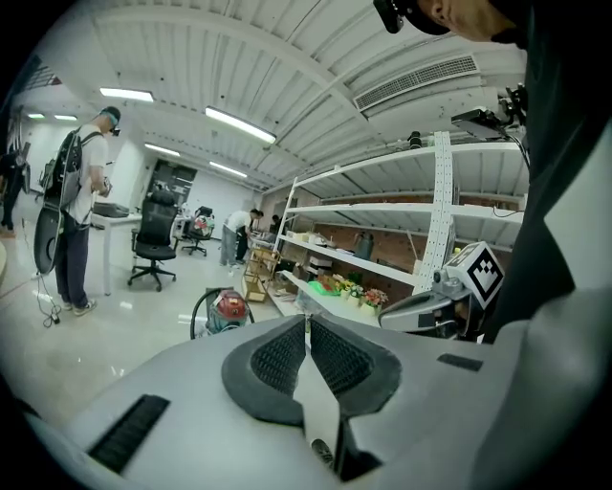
- For this image, determine the depth of the point at (x=364, y=188).
- The distance from the camera to the point at (x=364, y=188) is 167.0 cm.
- please estimate depth for the point at (x=324, y=199)
- The point at (x=324, y=199) has a depth from the camera of 252.6 cm.
- Estimate how far from the lens the point at (x=373, y=161) is.
- In camera coordinates, the point at (x=373, y=161) has a depth of 109.7 cm.
- what's the real distance the point at (x=373, y=161) to the point at (x=364, y=188)
- A string stretched from the point at (x=373, y=161) to the point at (x=364, y=188) would measure 59.0 cm.
- distance camera the point at (x=359, y=309)
- The point at (x=359, y=309) appears at a camera distance of 117.8 cm.
- The point at (x=402, y=273) further away than the point at (x=380, y=271)? Write 1 for yes and 0 for no.
- 0
